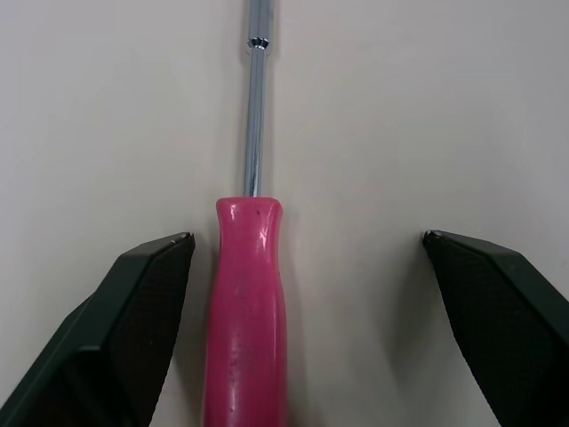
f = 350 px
Question: Does the photo show a pink-handled screwdriver? Answer yes or no.
Answer: Yes.

Question: The spot at pixel 292,51 — depth in millimeters?
Answer: 116 mm.

Question: For this image, determine the depth of the spot at pixel 181,176. (Unit: millimeters)
Answer: 107 mm.

